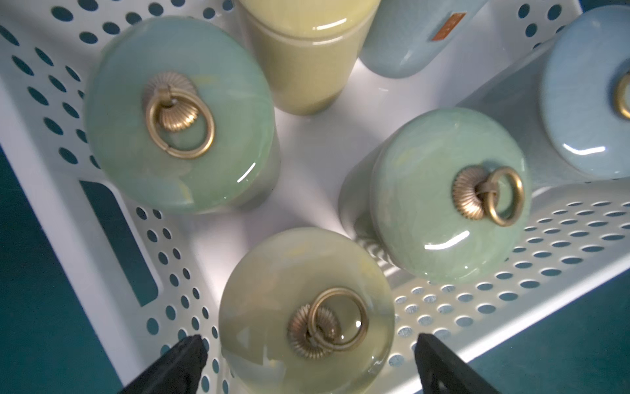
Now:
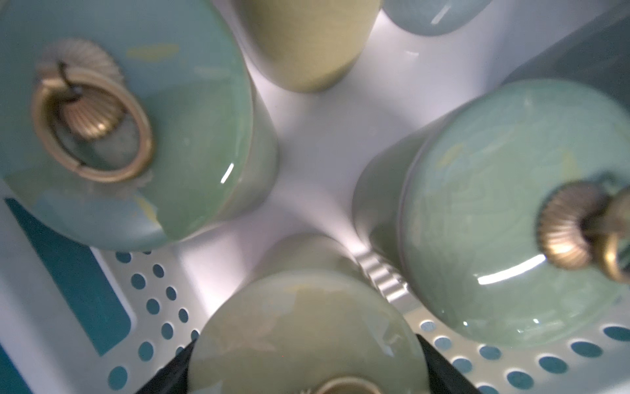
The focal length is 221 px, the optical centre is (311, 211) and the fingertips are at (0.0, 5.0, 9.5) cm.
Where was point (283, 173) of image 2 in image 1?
[283, 178]
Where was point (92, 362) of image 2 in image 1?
[135, 310]
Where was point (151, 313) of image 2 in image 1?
[173, 285]
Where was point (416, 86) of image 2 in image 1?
[385, 113]
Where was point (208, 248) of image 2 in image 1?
[217, 239]
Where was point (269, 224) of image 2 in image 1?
[270, 219]
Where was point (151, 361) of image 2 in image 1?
[175, 322]
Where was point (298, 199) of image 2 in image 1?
[294, 199]
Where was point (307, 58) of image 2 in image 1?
[305, 89]
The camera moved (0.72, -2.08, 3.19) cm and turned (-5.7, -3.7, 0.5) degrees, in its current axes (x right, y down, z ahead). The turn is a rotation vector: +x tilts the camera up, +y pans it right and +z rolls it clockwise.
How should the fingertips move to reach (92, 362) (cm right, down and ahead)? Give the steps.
Match in image 1: (135, 310)
Lens distortion: small
Without the rotation = (135, 310) rotated by (5.7, 3.7, -0.5) degrees = (164, 282)
Disparity in y = 282 − 362 = -80 px
Pixels from centre = 282 − 211 = 71 px
Depth = (focal length × move down − pixels from centre × move ahead) / disparity = (221 × (-2.08) − 71 × 3.19) / (-80) = (-459.68 − 226.49) / (-80) = -686.17 / (-80) = 8.6 cm
Right of the camera ≈ -8.6 cm
Down from the camera ≈ 5.5 cm
Offset = (right, down, depth) − fingertips = (-8.6, 5.5, 8.6) − (0.0, 5.0, 9.5) = (-8.6, 0.5, -0.9) cm
Between the fingers? no
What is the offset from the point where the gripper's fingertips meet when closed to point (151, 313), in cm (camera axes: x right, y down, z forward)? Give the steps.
Match in image 1: (173, 285)
Lens distortion: small
Without the rotation = (173, 285) rotated by (5.7, 3.7, -0.5) degrees = (196, 260)
Disparity in y = 260 − 313 = -53 px
Pixels from centre = 260 − 211 = 49 px
Depth = (focal length × move down − pixels from centre × move ahead) / disparity = (221 × (-2.08) − 49 × 3.19) / (-53) = (-459.68 − 156.31) / (-53) = -615.99 / (-53) = 11.6 cm
Right of the camera ≈ -8.4 cm
Down from the camera ≈ 5.0 cm
Offset = (right, down, depth) − fingertips = (-8.4, 5.0, 11.6) − (0.0, 5.0, 9.5) = (-8.4, 0.0, 2.1) cm
Between the fingers? no
